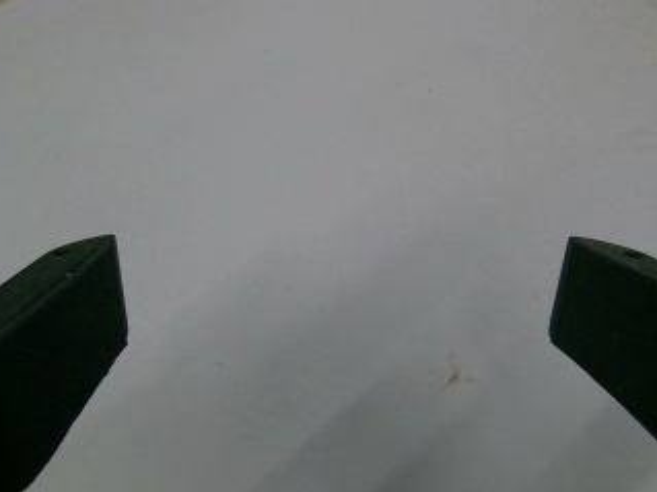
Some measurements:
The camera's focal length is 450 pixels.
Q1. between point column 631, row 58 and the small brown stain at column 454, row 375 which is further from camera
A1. Point column 631, row 58

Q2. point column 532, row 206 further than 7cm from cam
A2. Yep

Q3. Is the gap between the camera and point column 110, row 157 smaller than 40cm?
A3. Yep

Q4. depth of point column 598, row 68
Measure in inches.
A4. 7.7in

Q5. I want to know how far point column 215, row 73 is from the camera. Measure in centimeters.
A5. 23.4cm

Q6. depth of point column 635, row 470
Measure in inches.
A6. 4.7in

